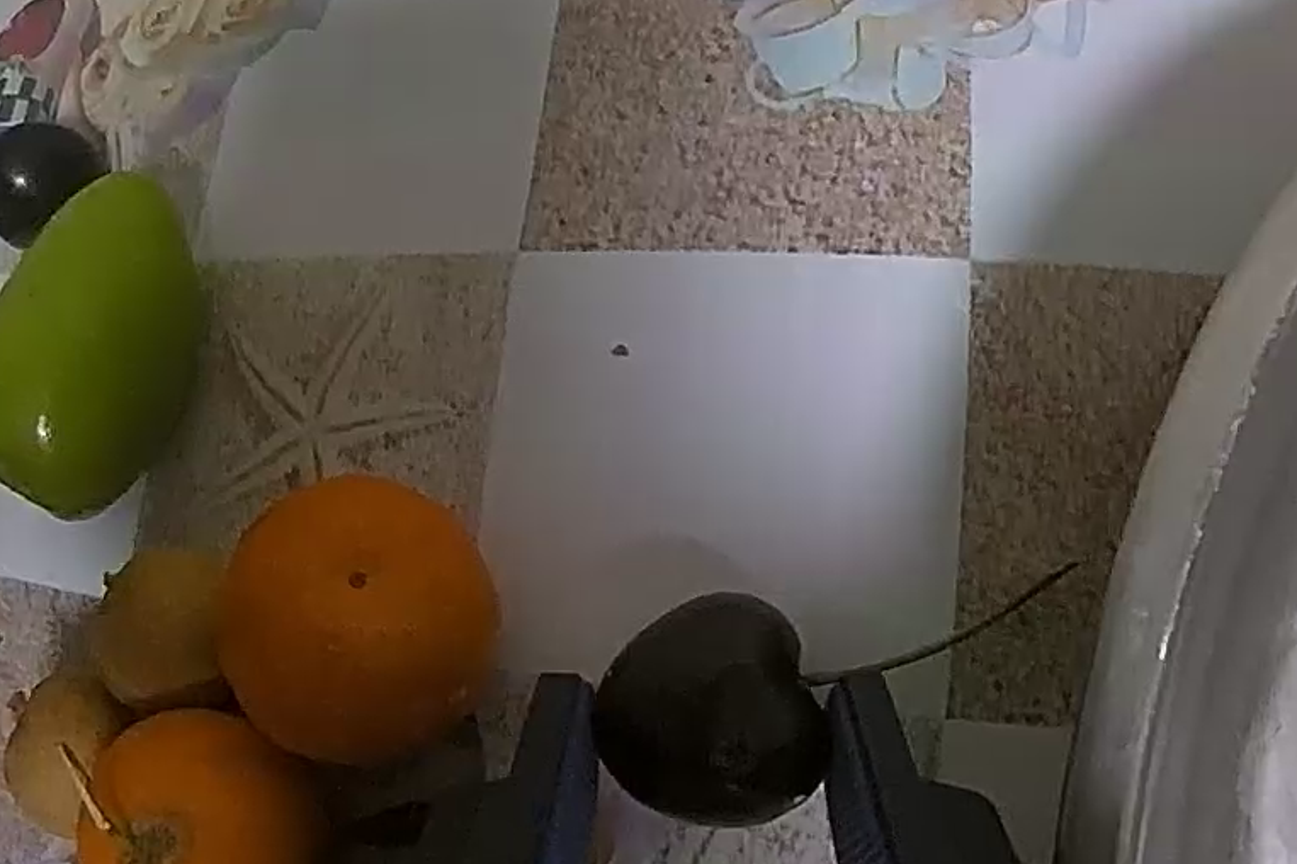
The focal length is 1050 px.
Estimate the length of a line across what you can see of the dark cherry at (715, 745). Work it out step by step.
Actual size ~ 2.8 cm
Edges: (669, 611), (743, 827)
Size in pixels = sqrt((743 - 669)**2 + (827 - 611)**2) = 228 px
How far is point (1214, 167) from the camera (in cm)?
13.4
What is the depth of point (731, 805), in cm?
11.7
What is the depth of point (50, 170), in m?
0.165
